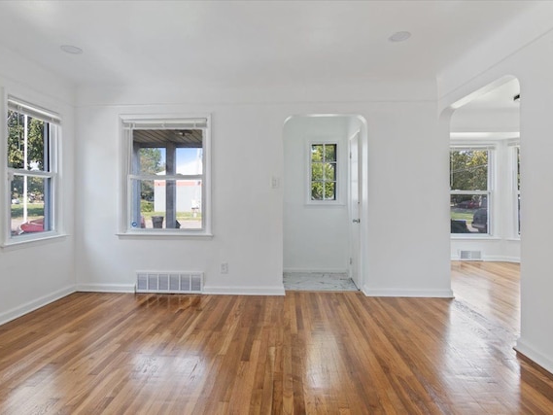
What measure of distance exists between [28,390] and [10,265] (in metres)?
1.68

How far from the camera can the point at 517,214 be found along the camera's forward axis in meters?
6.30

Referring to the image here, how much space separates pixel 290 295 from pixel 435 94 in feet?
9.72

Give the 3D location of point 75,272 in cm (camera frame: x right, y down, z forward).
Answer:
(-255, 83, 415)

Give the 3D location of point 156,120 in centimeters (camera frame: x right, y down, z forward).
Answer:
(-151, -110, 415)

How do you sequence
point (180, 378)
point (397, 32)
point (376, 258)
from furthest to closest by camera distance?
point (376, 258) > point (397, 32) > point (180, 378)

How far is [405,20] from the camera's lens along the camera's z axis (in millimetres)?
2638

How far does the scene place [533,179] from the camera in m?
2.50

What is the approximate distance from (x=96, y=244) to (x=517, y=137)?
7.14 metres

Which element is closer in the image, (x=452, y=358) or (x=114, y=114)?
(x=452, y=358)

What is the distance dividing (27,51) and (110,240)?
219 cm

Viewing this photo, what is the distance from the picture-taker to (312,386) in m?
2.07

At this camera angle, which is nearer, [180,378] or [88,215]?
[180,378]

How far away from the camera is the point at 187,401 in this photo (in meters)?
1.89

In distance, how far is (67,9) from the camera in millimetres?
2440

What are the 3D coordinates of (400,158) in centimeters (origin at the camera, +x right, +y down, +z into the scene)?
(149, -58, 404)

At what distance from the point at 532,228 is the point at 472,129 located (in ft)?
12.7

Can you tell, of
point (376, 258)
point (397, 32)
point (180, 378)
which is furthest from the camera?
point (376, 258)

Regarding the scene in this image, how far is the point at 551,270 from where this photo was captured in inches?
91.7

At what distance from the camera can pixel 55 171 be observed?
152 inches

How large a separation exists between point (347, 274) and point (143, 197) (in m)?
3.24

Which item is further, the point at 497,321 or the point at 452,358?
the point at 497,321

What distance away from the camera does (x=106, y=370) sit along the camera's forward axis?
7.29ft
